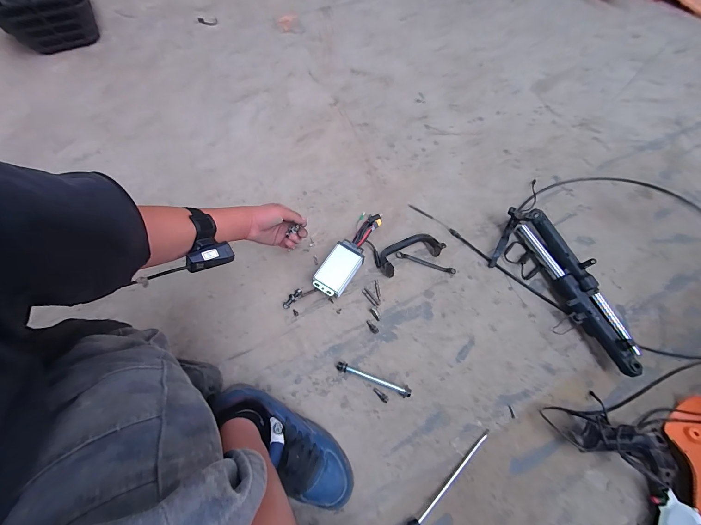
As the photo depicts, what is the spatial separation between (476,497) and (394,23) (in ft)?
4.532

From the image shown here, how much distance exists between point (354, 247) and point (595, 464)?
60.0 centimetres

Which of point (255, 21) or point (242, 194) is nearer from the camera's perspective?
point (242, 194)

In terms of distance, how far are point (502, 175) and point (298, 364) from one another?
706mm

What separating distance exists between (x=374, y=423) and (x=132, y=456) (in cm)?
41.9

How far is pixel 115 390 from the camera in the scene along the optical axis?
271 mm

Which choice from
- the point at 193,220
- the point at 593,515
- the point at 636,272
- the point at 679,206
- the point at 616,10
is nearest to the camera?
the point at 193,220

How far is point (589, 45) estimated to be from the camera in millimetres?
1071

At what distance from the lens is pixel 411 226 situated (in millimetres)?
710

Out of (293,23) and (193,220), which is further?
(293,23)

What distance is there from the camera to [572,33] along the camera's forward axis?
108.4 centimetres

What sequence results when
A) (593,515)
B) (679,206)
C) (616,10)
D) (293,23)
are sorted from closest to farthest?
(593,515)
(679,206)
(293,23)
(616,10)

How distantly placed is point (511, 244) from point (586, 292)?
177mm

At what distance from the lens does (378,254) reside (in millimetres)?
686

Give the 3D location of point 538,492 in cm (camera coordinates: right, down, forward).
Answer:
(33.4, 40.9, 52.4)

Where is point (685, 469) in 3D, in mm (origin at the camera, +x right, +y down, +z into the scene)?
(575, 356, 507)

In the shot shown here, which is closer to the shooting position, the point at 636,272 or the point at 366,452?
the point at 366,452

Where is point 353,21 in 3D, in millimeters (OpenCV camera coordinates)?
(9, -861, 1053)

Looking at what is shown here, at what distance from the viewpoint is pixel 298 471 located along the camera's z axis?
449 mm

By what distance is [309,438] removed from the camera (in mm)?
476

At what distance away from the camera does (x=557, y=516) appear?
0.510 metres

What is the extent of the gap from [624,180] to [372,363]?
841 millimetres

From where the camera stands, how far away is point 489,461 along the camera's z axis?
536mm
